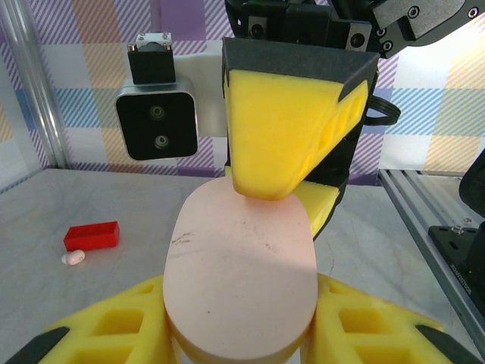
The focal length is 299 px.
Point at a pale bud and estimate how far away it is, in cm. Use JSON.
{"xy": [73, 259], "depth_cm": 37.0}
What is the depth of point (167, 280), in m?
0.07
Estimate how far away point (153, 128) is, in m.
0.15
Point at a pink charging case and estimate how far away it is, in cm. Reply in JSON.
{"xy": [241, 265], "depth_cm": 7.5}
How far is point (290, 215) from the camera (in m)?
0.09
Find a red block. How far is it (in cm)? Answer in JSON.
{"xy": [92, 235], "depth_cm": 39.5}
